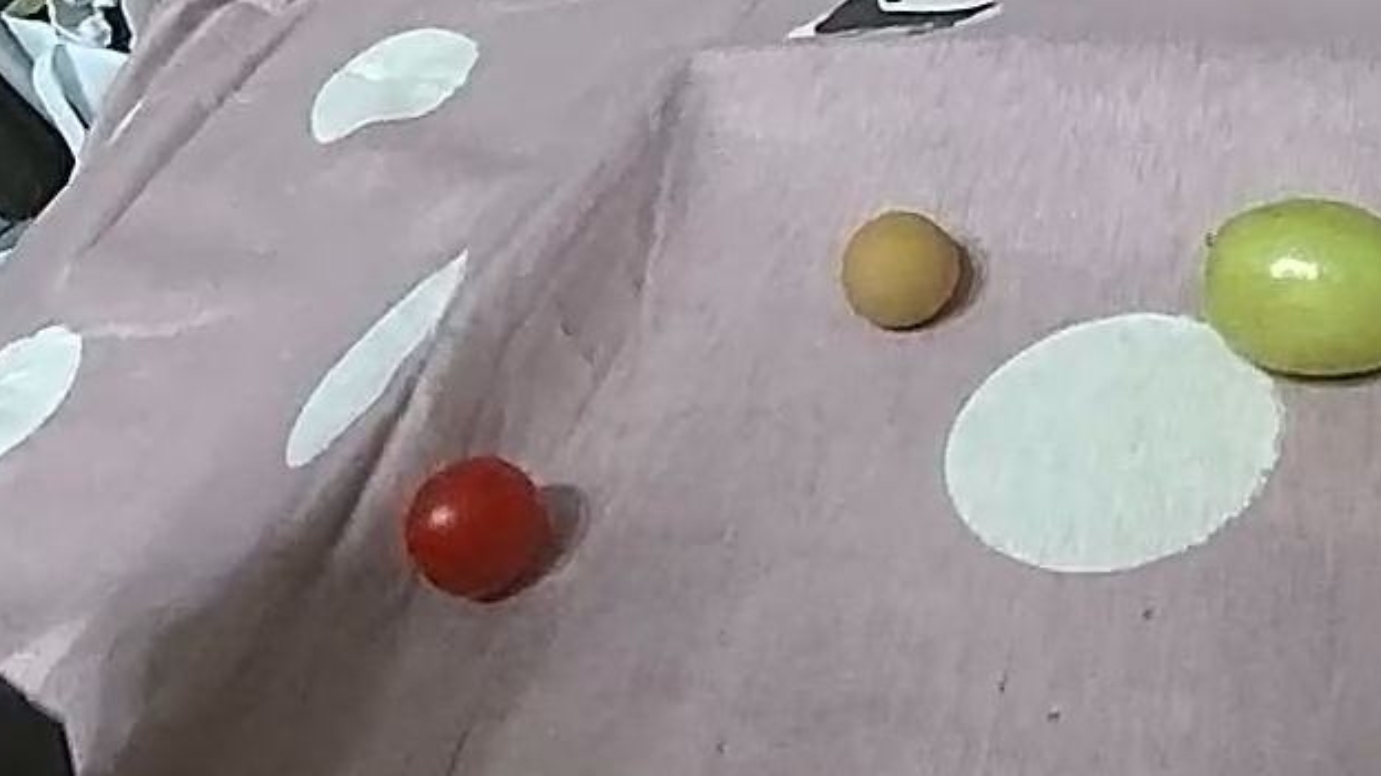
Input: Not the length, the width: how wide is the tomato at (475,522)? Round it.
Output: about 3 cm
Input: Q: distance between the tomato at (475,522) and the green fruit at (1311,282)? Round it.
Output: about 18 cm
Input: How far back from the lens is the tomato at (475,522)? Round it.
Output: about 28 cm
